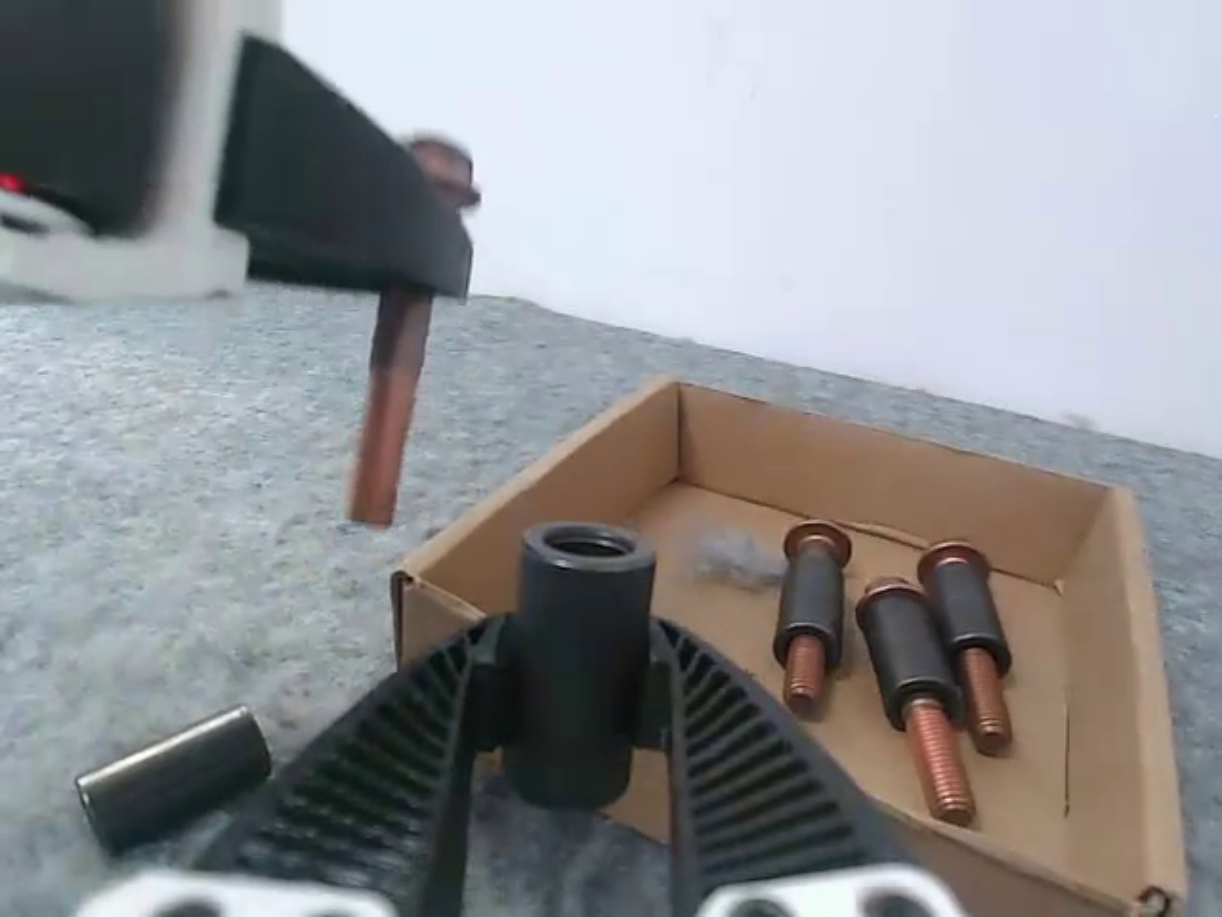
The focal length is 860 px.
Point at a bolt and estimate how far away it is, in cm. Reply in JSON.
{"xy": [388, 413], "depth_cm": 15.6}
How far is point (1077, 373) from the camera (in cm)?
40.9
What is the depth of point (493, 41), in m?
0.47
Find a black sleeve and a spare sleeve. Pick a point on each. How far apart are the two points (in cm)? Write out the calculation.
Black sleeve: at (579, 614), depth: about 11.3 cm
Spare sleeve: at (172, 774), depth: about 18.7 cm
Offset across the image: about 10.2 cm
Depth offset = 18.7 - 11.3 = 7.4 cm
Straight-line distance = sqrt(offset across the image^2 + depth offset^2) = sqrt(10.2^2 + 7.4^2) = 12.6 cm
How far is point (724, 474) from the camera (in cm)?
33.7
